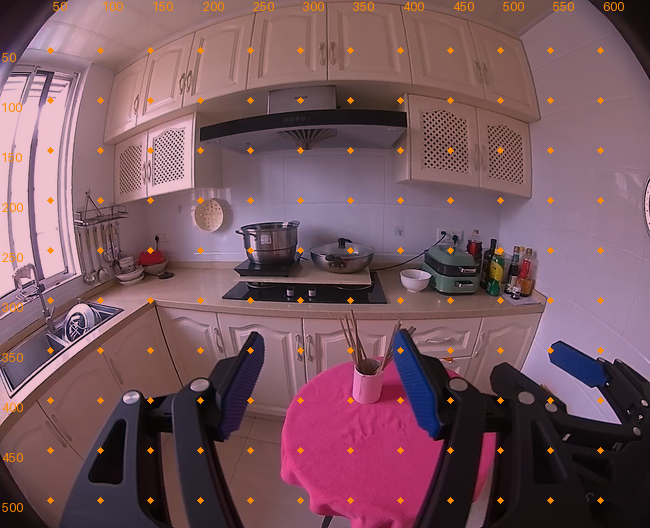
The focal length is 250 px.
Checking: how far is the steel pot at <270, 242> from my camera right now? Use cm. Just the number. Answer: 115.3
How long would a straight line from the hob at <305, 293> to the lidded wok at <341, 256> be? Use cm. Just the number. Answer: 24.4
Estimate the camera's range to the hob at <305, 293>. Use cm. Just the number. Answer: 117.6
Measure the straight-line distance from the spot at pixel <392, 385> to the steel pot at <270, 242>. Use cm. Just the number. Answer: 81.5
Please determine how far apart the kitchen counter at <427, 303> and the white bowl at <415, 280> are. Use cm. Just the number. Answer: 12.2
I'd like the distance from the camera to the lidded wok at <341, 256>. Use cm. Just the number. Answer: 112.6
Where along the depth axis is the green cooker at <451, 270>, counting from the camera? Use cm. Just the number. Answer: 106.4
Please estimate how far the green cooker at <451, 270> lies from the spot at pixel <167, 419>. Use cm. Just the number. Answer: 118.6
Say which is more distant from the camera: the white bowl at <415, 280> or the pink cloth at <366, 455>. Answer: white bowl
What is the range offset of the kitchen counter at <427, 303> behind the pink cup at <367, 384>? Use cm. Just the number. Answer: 45.1
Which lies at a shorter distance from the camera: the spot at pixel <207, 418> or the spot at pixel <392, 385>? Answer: spot at pixel <207, 418>
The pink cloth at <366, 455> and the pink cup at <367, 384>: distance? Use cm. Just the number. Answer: 19.4
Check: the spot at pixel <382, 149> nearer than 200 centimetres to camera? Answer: yes
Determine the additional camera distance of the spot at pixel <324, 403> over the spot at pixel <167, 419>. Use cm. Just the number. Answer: 56.5
